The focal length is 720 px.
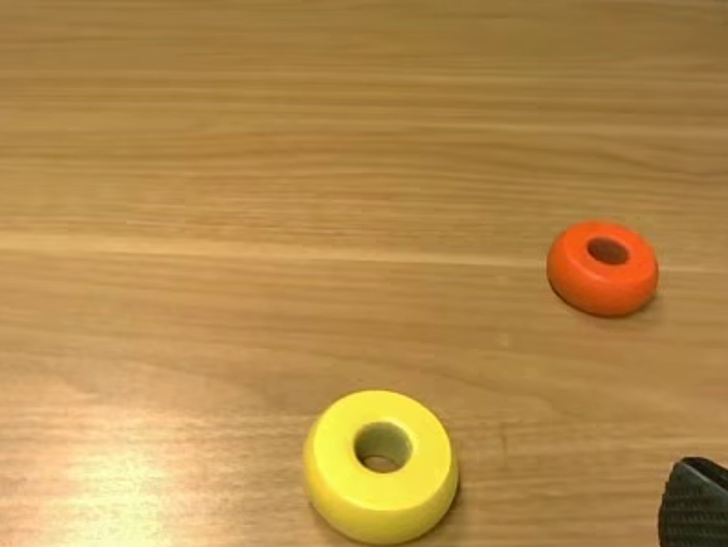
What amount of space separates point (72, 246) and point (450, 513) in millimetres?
190

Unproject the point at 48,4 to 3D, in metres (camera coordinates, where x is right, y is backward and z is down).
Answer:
(-0.215, -0.468, -0.184)

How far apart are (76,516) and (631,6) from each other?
1.627ft

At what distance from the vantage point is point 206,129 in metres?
0.38

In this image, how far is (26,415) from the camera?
0.24 m

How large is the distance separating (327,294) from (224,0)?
0.946ft

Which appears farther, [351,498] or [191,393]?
[191,393]

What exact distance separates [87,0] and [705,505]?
506 millimetres

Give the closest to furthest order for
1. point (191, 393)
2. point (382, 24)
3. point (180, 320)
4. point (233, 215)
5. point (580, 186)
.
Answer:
point (191, 393), point (180, 320), point (233, 215), point (580, 186), point (382, 24)

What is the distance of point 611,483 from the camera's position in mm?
244

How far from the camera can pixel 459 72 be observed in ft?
1.44

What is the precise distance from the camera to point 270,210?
0.33m

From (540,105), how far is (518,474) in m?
0.24

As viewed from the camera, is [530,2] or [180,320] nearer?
[180,320]

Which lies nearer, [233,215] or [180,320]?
[180,320]

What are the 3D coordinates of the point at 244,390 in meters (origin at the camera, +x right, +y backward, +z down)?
(-0.043, -0.257, 0.042)

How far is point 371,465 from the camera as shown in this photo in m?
0.23

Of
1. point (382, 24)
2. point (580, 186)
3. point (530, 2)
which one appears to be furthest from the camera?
point (530, 2)

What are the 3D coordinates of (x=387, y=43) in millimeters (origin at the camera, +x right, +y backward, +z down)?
(15, -458, -147)

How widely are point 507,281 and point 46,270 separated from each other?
19.4 centimetres

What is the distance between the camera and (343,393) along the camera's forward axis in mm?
261

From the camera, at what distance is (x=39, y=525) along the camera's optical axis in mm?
214

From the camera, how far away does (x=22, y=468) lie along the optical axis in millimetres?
227
